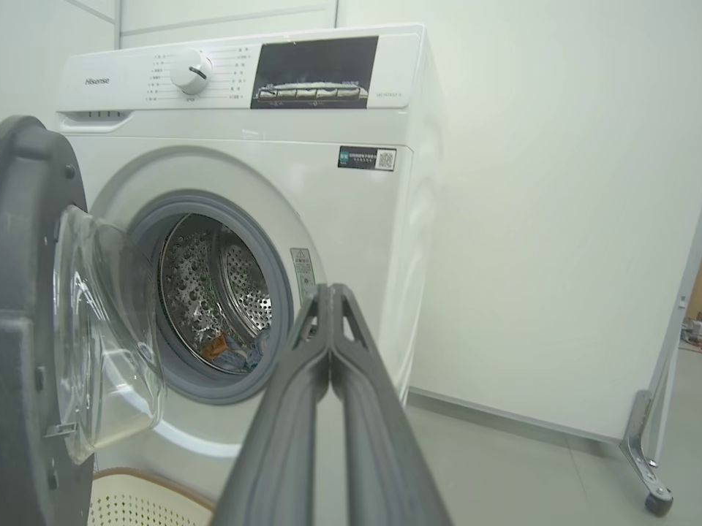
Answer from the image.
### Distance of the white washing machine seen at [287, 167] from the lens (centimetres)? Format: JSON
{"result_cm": 38.7}

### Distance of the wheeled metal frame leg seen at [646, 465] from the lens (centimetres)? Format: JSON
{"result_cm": 87.3}

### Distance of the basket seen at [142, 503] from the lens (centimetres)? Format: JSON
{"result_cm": 54.5}

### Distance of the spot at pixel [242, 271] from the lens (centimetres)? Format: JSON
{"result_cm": 75.1}

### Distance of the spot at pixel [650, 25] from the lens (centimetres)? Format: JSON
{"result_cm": 75.2}

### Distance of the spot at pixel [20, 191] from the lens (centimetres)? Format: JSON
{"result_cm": 20.8}

